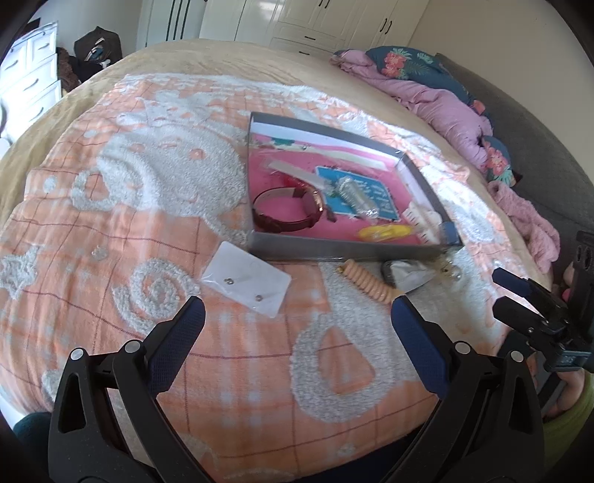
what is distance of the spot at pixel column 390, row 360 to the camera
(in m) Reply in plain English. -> In this image, the depth of the spot at pixel column 390, row 360 is roughly 0.176m.
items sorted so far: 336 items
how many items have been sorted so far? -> 336 items
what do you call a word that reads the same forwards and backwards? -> a palindrome
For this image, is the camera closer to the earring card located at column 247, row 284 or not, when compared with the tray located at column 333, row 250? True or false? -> True
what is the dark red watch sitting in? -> the open grey box with the pink inside
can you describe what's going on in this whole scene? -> a bed is covered with a peach and white patterned blanket, and an open grey box with a pink inside sits on it, holding a watch and other small items. a few more small things lie around the box, and black gripper jaws reach in from the bottom, with another gripper and part of a hand at the right. behind the bed there are white cabinets, a white chest of drawers and some bunched-up bedding.
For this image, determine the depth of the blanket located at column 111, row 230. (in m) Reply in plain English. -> The scene depth at the blanket located at column 111, row 230 is 0.166m.
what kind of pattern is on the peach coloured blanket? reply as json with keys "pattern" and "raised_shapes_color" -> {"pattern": "plaid", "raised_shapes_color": "white"}
